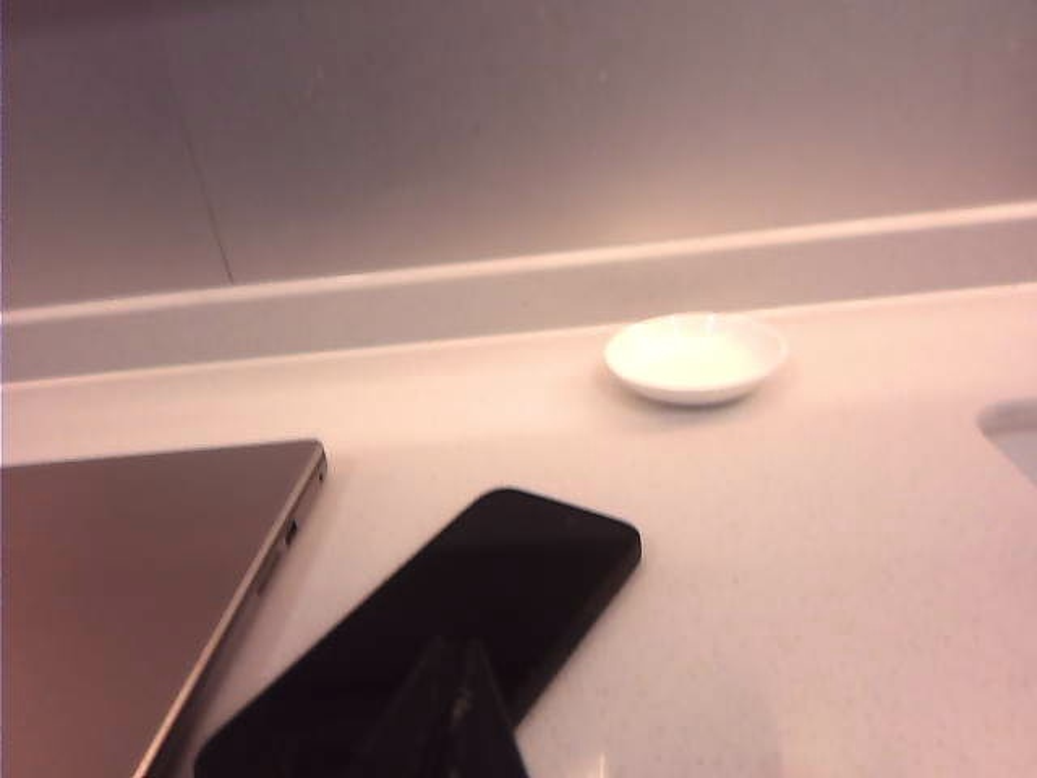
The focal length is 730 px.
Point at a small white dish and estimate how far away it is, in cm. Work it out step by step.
Position in the image: (682, 357)
Opposite edges: (606, 359), (785, 359)
Span in pixels = 785 - 606 = 179 px
Physical span ≈ 9.9 cm
Distance from the camera = focal length × physical span / span in pixels = 730 × 9.9 / 179 = 40.4 cm
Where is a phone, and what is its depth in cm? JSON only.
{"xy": [520, 574], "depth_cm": 28.5}
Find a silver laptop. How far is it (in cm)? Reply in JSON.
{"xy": [138, 558], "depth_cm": 30.4}
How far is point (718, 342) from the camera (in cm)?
45.5
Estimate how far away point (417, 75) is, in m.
0.47
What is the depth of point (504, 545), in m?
0.30
